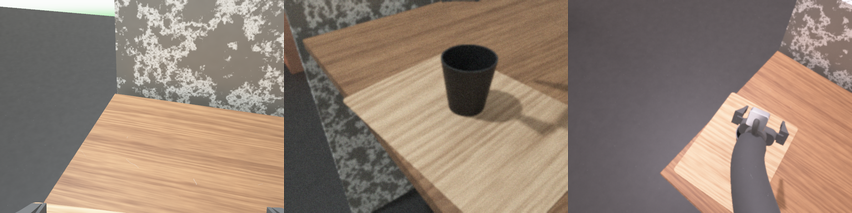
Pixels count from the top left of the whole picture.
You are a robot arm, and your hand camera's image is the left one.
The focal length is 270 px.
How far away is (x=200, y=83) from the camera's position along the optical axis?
0.611m

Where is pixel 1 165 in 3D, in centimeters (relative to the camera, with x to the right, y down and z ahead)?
(-86.2, 35.8, 167.3)

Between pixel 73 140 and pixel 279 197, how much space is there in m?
1.648

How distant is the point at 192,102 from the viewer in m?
0.641

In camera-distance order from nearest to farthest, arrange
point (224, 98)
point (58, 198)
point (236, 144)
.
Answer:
point (58, 198), point (236, 144), point (224, 98)

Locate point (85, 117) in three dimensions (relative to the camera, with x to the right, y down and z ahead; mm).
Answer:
(-439, 84, 2122)

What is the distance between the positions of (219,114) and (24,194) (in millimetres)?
1310

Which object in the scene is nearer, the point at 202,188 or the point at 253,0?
the point at 202,188

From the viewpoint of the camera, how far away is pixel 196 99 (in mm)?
634

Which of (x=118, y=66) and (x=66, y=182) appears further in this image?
(x=118, y=66)

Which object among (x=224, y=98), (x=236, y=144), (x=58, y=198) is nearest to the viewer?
(x=58, y=198)

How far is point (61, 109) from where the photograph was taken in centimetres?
221.3

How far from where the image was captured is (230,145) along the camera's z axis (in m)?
0.475

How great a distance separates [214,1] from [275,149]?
0.293 meters

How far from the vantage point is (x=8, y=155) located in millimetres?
1744

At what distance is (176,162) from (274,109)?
0.298 metres

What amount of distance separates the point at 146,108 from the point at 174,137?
10.6 cm

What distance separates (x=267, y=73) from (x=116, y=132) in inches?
13.09

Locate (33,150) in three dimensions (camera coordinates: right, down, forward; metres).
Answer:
(-0.710, 0.290, 1.787)

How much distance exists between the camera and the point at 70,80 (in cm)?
264.3

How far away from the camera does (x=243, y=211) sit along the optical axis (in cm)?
36.3

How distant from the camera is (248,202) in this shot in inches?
14.78
